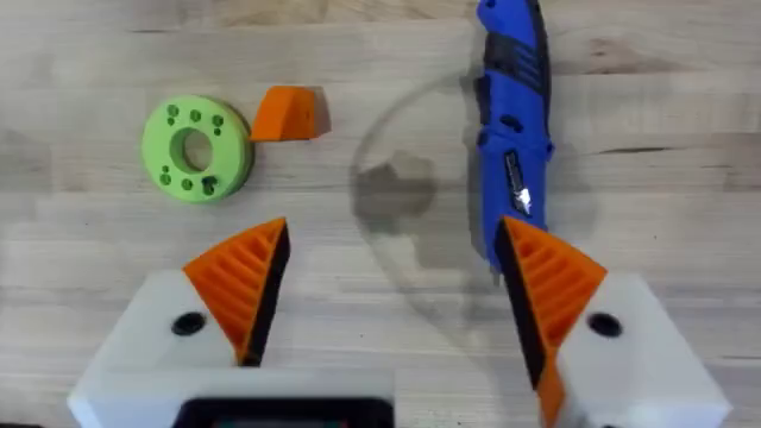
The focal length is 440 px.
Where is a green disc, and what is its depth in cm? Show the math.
Pixel: (188, 113)
Edge pixels: (145, 129), (247, 170)
Size in the image = sqrt((247 - 145)^2 + (170 - 129)^2) = 110 px
Actual size: about 9.1 cm
Distance from the camera = focal length * actual size / size in the image = 440 * 9.1 / 110 = 36.4 cm
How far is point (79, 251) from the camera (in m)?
0.409
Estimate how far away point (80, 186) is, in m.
0.396
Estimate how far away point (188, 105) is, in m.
0.351
